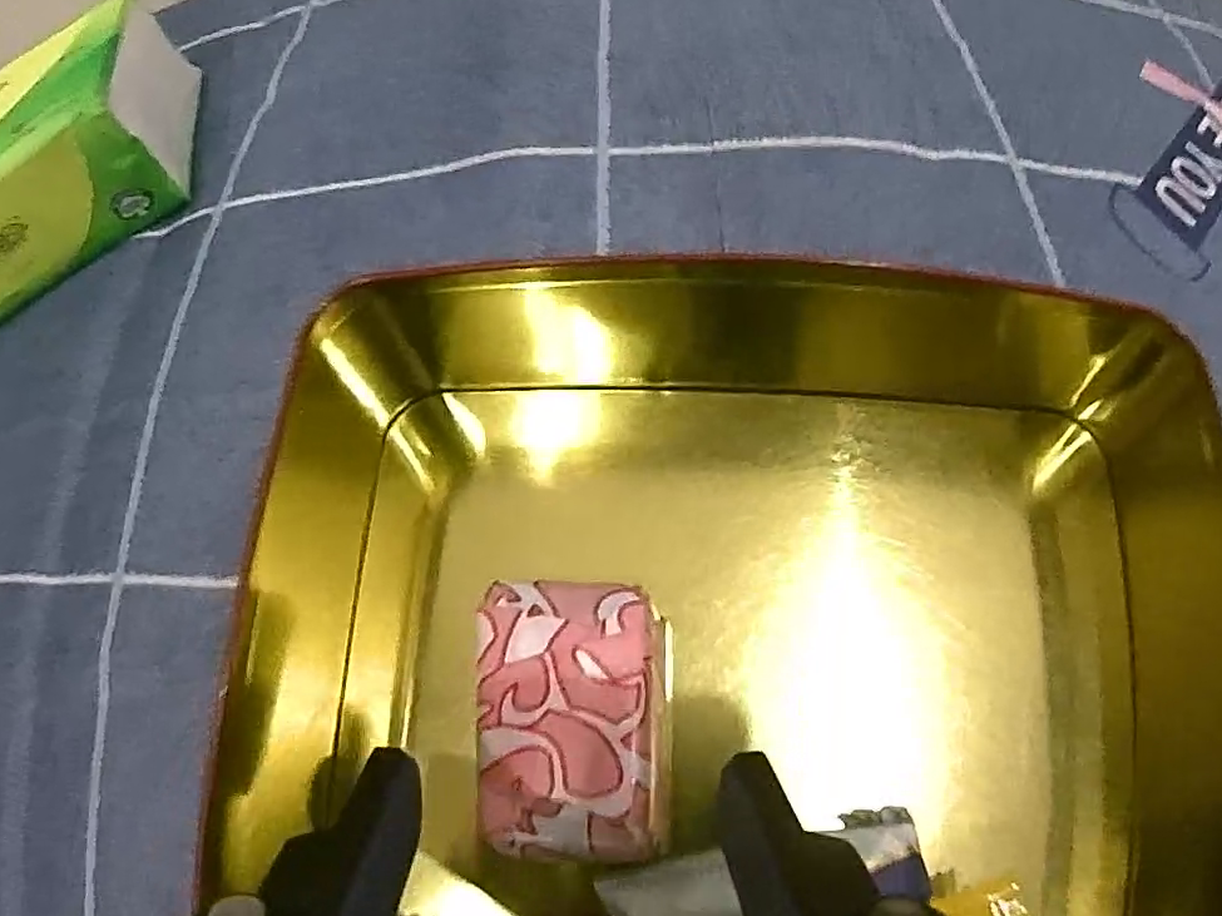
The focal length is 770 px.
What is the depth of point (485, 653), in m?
0.14
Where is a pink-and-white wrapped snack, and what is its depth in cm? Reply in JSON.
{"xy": [569, 718], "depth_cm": 13.0}
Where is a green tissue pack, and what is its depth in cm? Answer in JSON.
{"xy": [24, 211], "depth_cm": 18.9}
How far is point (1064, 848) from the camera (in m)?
0.13
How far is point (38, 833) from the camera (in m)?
0.17
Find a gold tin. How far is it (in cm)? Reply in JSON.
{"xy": [1196, 574], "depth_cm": 11.2}
